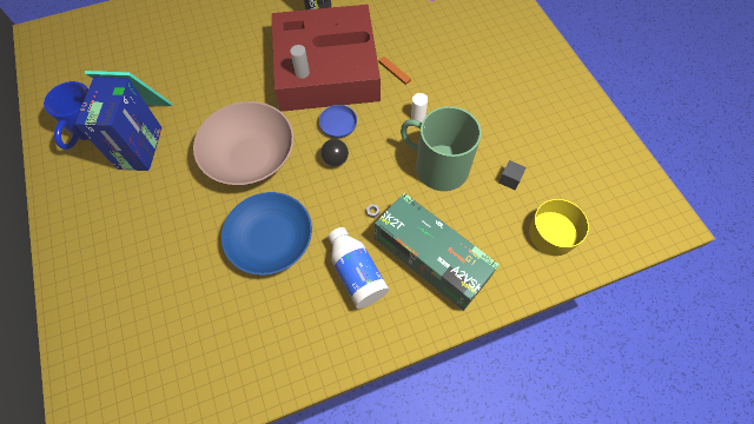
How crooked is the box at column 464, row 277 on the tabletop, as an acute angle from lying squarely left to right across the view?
41°
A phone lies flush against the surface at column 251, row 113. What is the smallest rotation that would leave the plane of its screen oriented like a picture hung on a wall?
34°
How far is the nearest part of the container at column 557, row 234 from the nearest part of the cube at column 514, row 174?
5.4 cm
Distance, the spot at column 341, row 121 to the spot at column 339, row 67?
9.3 cm
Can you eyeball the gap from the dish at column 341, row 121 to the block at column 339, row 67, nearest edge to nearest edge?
1.0 cm
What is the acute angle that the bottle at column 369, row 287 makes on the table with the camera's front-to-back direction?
28°
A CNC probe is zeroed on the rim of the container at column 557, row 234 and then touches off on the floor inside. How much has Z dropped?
3.8 cm
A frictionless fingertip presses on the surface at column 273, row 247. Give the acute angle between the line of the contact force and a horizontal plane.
90°
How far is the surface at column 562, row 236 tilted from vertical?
90°
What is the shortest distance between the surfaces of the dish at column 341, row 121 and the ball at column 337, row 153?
1.7 cm
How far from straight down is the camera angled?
26°
